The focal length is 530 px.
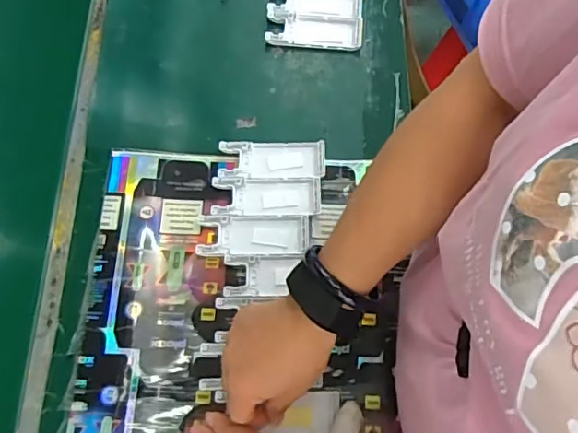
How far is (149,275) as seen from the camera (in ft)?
1.659

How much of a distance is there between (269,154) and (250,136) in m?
0.030

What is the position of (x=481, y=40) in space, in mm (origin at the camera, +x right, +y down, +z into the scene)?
(117, -107, 320)

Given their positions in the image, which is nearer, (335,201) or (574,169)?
(574,169)

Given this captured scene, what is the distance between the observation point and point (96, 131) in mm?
552

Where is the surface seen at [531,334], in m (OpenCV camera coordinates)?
(0.094, 0.046, 0.211)

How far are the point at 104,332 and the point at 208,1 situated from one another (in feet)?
1.255

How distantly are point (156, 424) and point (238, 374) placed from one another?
11.8 centimetres

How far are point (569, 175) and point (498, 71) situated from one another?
0.131m

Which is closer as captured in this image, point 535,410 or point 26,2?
point 535,410

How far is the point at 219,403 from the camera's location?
1.535 feet

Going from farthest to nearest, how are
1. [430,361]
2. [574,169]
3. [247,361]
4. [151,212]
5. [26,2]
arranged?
[26,2] > [151,212] > [247,361] > [430,361] > [574,169]

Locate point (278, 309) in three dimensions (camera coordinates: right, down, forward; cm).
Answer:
(-0.8, 7.0, 40.9)

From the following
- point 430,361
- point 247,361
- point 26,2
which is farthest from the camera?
point 26,2

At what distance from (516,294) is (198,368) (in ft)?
1.102

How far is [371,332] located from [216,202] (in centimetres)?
19.4

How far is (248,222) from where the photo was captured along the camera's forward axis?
1.709 feet

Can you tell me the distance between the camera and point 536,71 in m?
0.278

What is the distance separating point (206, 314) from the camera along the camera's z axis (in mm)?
496

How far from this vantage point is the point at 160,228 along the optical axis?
524 millimetres

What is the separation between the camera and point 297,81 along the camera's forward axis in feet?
1.892

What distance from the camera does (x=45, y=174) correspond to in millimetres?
1670
